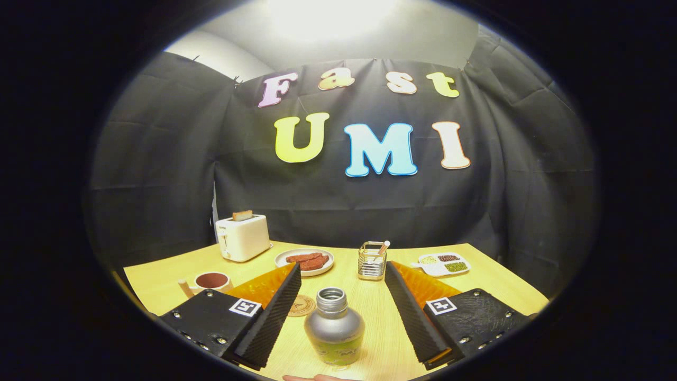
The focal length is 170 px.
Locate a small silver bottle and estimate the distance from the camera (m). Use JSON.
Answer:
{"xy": [334, 327], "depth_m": 0.111}

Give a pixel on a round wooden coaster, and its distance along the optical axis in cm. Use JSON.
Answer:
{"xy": [302, 305], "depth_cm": 27.2}

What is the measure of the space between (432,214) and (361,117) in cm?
62.9

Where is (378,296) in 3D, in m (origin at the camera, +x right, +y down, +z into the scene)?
(0.081, 0.253, 0.320)

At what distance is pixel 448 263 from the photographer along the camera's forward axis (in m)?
0.429

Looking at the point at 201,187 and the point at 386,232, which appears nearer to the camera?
the point at 386,232

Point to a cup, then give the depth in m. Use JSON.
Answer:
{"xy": [211, 281], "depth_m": 0.218}

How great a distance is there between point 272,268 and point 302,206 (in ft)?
1.337

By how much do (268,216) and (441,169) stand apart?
0.894m

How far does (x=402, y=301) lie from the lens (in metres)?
0.092

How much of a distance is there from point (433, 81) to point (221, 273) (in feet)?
4.313

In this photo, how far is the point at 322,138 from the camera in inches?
31.46

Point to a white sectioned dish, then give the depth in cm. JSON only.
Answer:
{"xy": [442, 263], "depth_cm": 43.3}

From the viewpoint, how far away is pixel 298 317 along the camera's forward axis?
23.9cm

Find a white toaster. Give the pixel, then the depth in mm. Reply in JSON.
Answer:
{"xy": [243, 237], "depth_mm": 491}

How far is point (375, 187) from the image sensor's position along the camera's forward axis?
2.473 ft

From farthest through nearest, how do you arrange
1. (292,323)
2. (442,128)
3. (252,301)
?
(442,128) → (292,323) → (252,301)

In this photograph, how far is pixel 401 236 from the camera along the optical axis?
28.74 inches

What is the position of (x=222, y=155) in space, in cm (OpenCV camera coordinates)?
(-80.9, -31.9, 93.2)

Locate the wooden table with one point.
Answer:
(497, 280)

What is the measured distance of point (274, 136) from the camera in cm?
85.3

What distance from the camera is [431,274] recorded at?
38.4 cm

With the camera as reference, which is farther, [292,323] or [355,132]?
[355,132]
